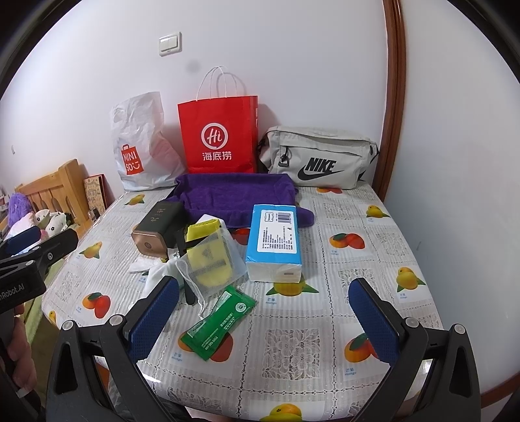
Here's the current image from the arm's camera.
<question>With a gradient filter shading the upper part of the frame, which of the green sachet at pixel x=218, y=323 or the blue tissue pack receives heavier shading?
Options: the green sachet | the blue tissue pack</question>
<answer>the blue tissue pack</answer>
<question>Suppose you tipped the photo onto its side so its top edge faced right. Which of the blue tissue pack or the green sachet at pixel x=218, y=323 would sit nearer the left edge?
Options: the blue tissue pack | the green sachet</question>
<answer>the green sachet</answer>
